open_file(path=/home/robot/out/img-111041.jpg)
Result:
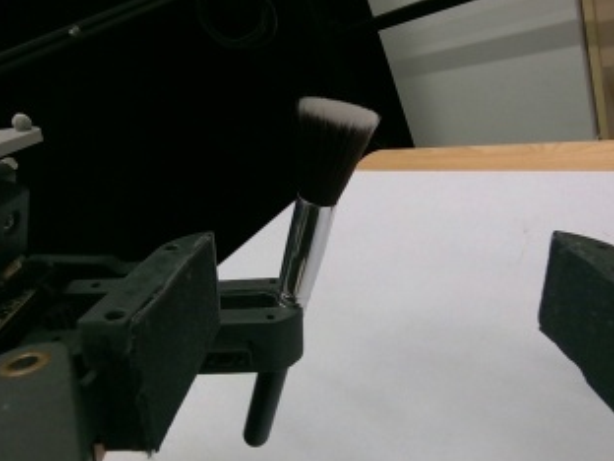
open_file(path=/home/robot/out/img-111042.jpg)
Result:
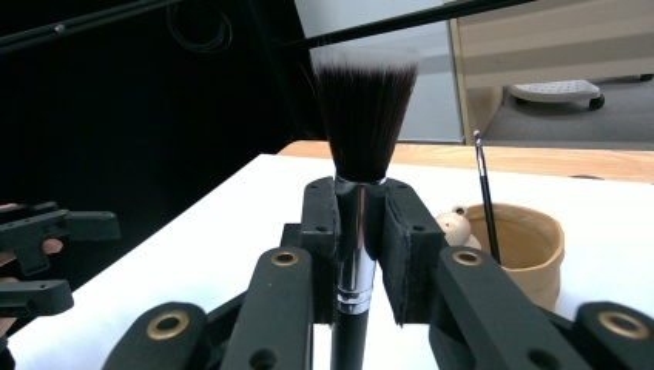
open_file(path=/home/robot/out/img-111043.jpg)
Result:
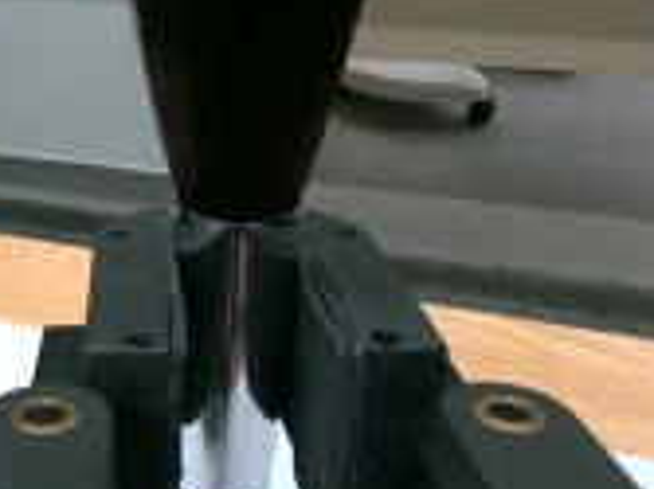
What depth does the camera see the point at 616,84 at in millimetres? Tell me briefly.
Close to 2080 millimeters.
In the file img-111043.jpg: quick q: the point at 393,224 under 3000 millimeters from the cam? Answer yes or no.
yes
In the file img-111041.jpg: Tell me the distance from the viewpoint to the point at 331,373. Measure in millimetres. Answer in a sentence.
The camera is 332 millimeters from the point at 331,373.
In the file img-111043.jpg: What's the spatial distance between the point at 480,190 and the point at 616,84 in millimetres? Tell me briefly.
Somewhere around 583 millimeters.
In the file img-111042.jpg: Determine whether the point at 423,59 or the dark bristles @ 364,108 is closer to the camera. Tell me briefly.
The dark bristles @ 364,108, I think.
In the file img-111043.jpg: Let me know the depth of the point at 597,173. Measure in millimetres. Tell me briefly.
Approximately 1746 millimeters.
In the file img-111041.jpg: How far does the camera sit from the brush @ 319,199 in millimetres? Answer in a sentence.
I'd estimate 136 millimeters.
